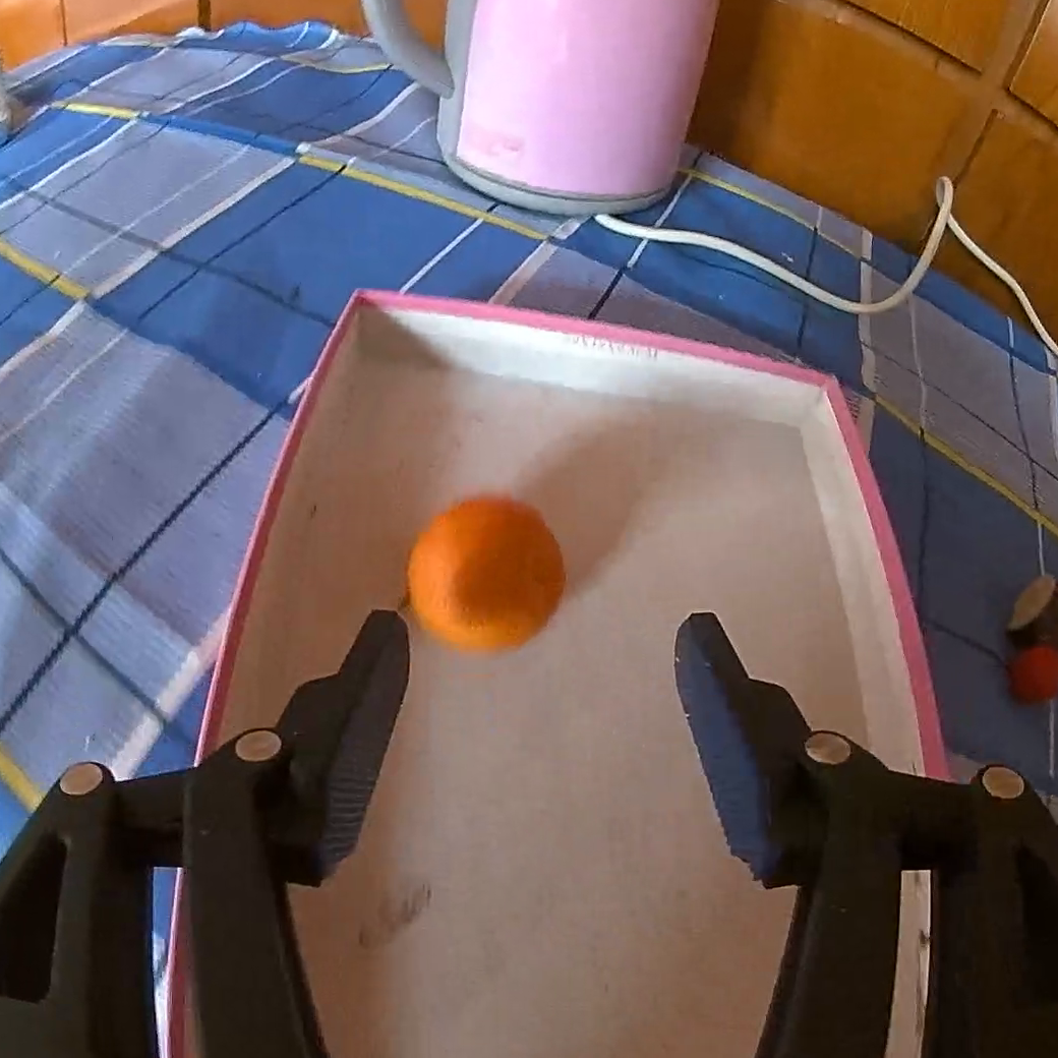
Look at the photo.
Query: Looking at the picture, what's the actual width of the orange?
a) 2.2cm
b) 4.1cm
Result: b
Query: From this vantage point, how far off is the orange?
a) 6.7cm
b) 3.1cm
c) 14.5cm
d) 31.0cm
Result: c
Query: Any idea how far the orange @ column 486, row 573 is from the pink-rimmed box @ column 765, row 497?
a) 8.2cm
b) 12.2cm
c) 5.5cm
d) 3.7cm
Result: b
